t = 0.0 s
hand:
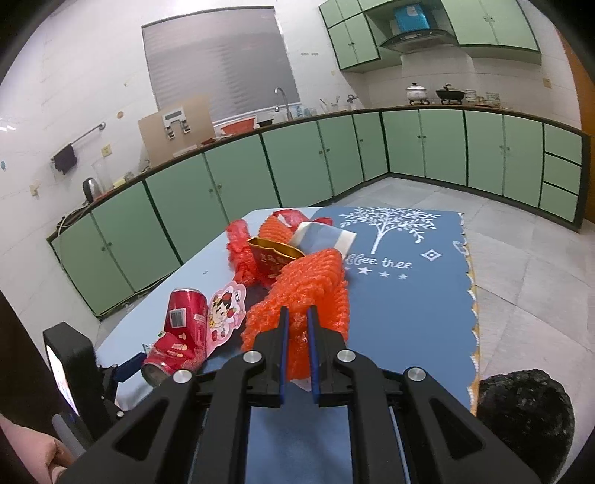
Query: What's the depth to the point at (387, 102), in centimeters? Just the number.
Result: 230
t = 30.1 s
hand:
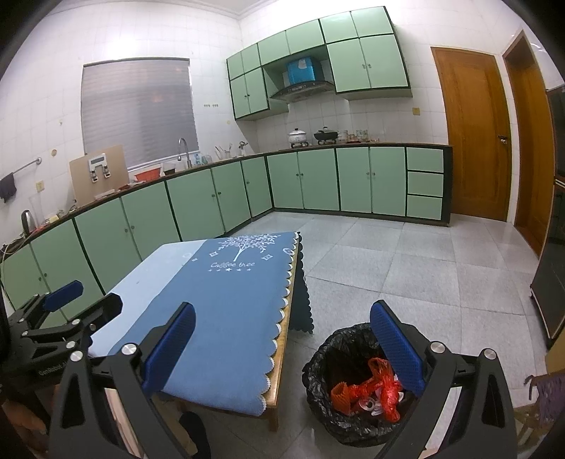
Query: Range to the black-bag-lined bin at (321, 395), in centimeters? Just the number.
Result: 39
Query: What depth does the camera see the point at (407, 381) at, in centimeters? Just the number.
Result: 7
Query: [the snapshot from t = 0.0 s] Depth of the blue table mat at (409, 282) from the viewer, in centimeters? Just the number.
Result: 28
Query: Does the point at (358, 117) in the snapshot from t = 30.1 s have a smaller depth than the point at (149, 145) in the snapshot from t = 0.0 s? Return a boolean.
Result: false
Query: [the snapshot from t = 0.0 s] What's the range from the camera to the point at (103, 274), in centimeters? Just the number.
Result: 120
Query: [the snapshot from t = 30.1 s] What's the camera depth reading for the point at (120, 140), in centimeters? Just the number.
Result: 160
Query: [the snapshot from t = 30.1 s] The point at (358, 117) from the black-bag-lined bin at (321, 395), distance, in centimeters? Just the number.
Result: 276
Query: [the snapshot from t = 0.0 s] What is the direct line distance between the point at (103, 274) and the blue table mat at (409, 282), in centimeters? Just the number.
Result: 181
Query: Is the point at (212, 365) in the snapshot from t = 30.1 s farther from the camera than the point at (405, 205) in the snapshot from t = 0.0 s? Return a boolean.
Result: false
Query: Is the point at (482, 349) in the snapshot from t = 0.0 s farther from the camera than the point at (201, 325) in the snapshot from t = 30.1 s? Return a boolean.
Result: true
